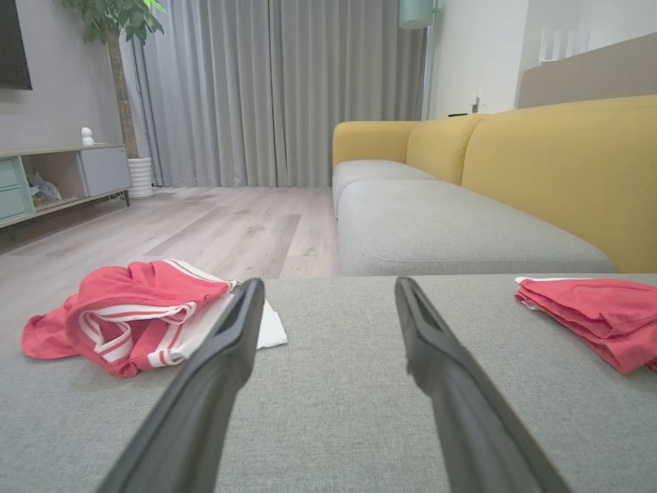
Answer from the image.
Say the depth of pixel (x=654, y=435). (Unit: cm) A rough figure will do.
22 cm
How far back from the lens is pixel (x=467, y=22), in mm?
2369 mm
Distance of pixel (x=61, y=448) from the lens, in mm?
221 mm
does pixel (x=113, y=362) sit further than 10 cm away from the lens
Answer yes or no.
Yes
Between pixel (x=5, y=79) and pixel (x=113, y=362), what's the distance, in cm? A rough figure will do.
260 cm
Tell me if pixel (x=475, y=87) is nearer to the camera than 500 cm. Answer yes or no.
Yes
